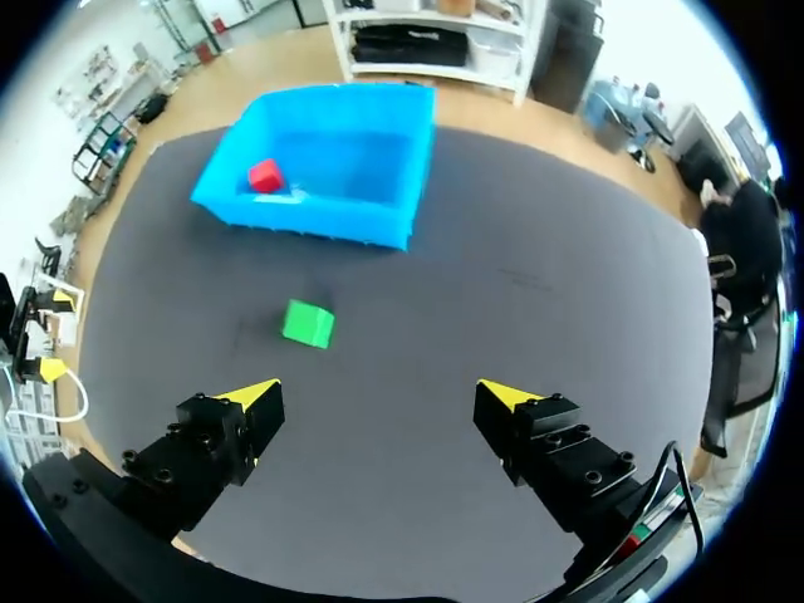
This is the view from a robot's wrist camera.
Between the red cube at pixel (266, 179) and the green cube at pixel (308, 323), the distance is 17.1 cm.
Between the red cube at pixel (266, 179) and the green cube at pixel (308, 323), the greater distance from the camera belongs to the red cube.
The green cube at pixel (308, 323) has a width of 4.1 cm.
